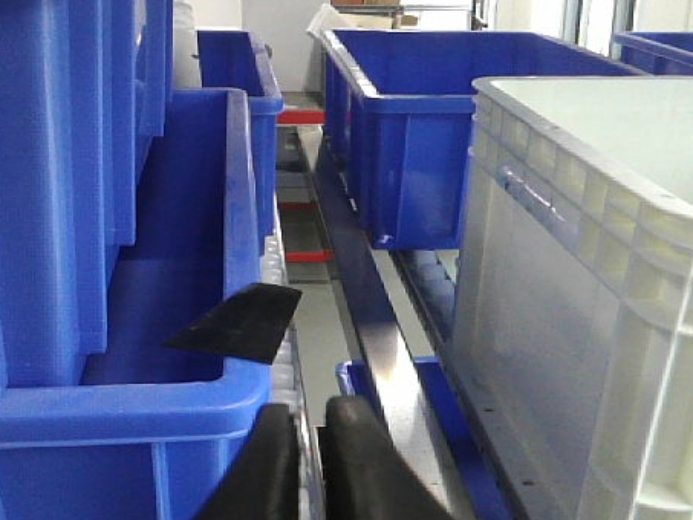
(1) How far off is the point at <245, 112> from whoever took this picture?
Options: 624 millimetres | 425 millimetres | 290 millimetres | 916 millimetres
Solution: 624 millimetres
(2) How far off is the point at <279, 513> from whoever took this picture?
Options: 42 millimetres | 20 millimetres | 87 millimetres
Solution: 87 millimetres
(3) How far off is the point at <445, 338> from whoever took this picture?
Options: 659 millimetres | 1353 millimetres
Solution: 659 millimetres
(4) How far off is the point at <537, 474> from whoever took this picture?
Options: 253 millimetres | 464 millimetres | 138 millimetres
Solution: 464 millimetres
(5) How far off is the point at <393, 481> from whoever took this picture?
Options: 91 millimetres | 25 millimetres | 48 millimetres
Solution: 91 millimetres
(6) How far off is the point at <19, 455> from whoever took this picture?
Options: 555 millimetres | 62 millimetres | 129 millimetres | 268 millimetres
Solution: 268 millimetres
